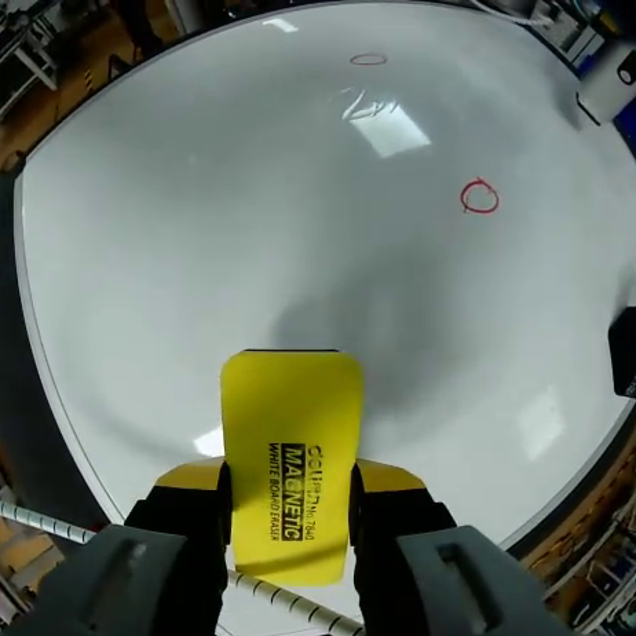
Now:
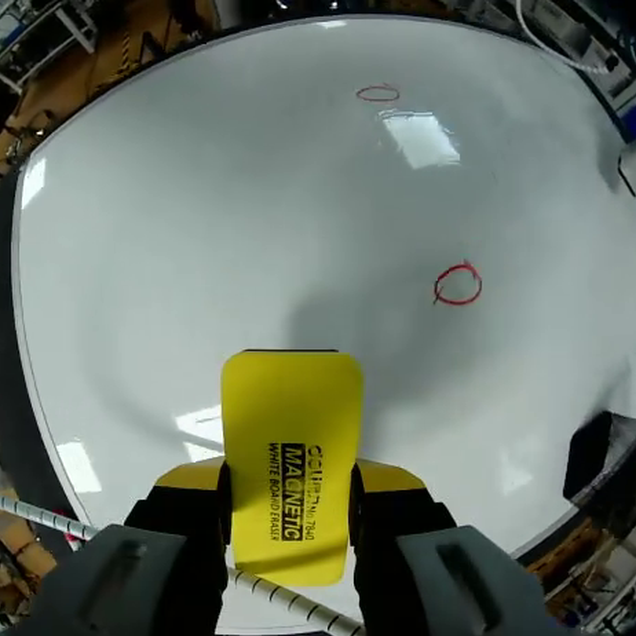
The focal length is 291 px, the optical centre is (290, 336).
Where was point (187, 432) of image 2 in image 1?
hidden
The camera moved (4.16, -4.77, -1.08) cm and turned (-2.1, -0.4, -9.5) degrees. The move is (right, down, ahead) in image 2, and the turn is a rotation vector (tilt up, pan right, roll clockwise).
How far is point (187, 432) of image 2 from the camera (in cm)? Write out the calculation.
In image 1: hidden, so can't triangulate
Depth: about 17.5 cm
